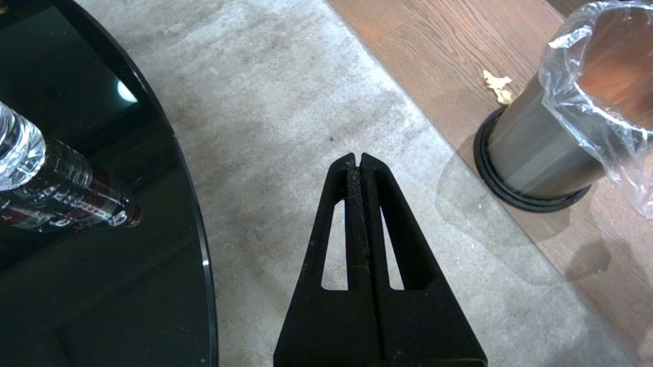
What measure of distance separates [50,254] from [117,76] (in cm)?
15.7

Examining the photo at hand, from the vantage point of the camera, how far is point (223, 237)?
0.75 meters

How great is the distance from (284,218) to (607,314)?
603mm

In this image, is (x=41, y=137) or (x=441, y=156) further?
(x=441, y=156)

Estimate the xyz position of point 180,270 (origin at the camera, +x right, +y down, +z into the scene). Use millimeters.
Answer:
(-108, 65, 294)

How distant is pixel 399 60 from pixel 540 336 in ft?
2.01

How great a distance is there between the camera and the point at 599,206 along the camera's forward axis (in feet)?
2.50

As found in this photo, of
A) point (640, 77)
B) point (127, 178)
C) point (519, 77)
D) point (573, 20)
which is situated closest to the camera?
point (127, 178)

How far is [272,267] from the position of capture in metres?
0.73

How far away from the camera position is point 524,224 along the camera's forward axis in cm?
75.1

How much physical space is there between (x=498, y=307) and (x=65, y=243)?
66.5 cm

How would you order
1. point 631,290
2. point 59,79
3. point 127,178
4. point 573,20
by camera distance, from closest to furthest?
point 127,178, point 59,79, point 573,20, point 631,290

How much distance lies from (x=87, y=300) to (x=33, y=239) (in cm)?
6.9

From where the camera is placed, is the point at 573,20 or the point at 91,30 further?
the point at 573,20

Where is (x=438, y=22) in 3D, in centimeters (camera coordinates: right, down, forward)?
(25.9, -37.1, 92.5)

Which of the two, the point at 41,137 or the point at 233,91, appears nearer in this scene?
the point at 41,137

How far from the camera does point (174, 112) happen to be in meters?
0.85

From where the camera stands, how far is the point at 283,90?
85.9cm

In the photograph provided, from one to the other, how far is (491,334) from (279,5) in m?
0.83

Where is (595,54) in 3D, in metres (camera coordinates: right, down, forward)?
(0.422, -0.203, 0.625)

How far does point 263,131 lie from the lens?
0.82 metres

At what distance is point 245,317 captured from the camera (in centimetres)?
69.9

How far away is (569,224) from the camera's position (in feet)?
2.46
